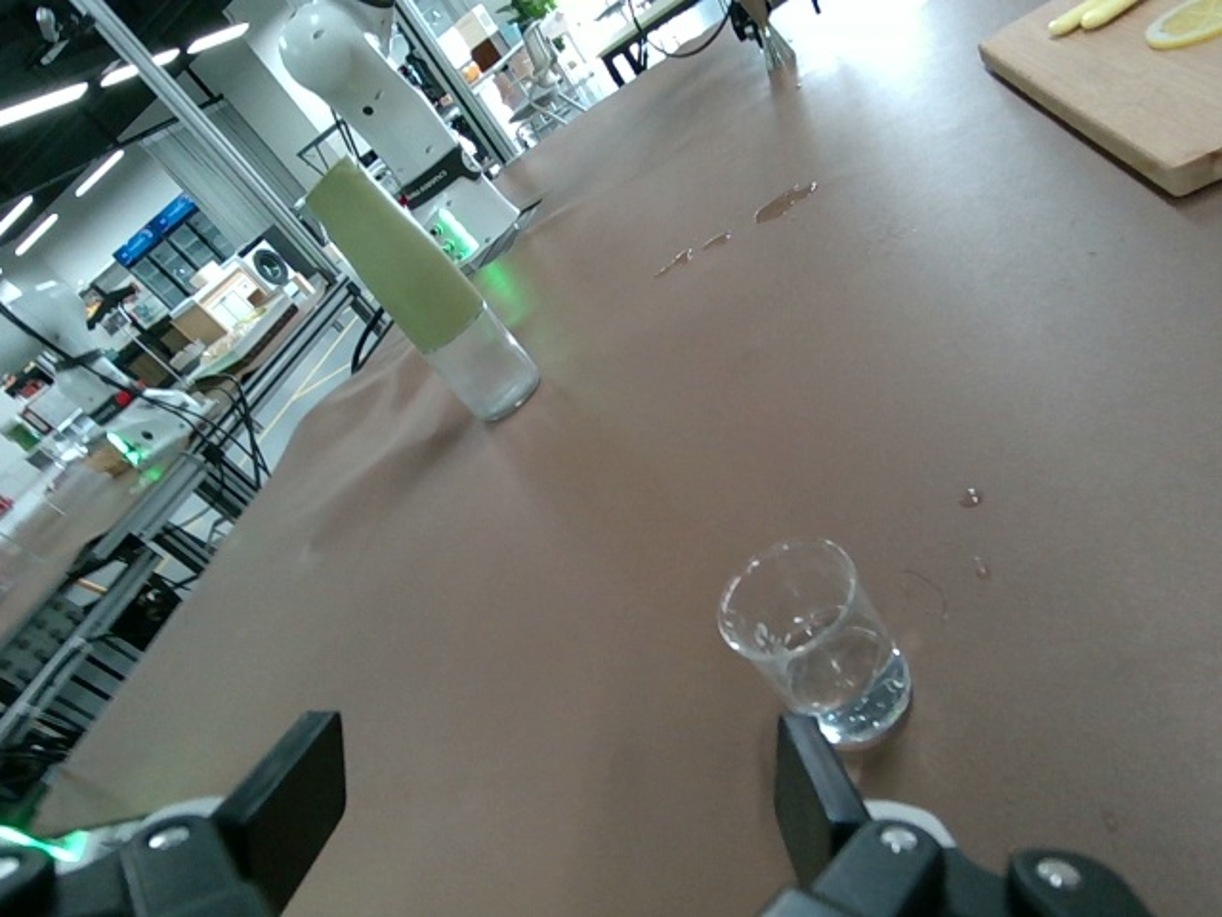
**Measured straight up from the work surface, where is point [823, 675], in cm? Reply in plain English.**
It's 3.8cm up.

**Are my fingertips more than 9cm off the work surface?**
yes

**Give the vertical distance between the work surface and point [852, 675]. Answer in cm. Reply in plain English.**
It's 3.1cm up.

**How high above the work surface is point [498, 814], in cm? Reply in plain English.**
It's 0.0cm up.

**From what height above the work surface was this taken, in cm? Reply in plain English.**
It's 23.8cm up.

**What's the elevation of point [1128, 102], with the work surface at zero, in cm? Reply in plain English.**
It's 1.7cm up.

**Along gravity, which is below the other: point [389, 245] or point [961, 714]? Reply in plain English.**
It's point [961, 714].

